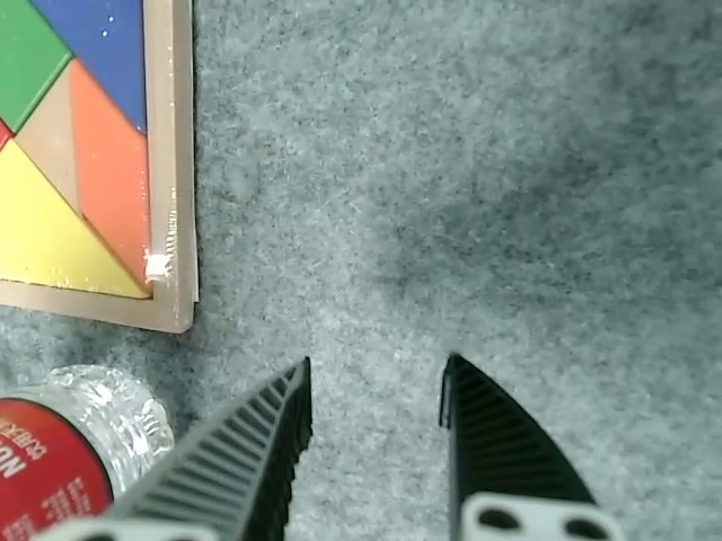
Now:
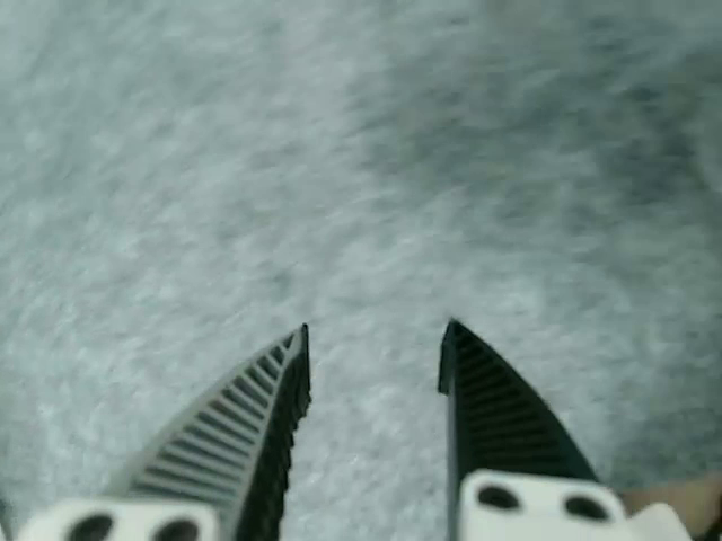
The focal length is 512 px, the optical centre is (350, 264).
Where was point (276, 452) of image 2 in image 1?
on the gripper
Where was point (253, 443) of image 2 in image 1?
on the gripper
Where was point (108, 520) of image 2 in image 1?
on the gripper
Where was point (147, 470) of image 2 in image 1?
on the gripper
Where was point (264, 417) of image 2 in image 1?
on the gripper
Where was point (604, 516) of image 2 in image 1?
on the gripper
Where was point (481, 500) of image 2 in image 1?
on the gripper
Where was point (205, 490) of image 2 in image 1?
on the gripper
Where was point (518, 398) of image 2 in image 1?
on the gripper
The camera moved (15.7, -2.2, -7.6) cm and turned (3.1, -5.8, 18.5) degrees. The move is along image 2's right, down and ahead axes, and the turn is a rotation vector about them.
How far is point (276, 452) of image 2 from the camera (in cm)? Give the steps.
Match in image 1: it moves with the camera, so can't triangulate
Depth by eye ≈ 9.7 cm
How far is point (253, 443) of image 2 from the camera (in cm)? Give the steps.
Match in image 1: it moves with the camera, so can't triangulate
Depth by eye ≈ 9.1 cm
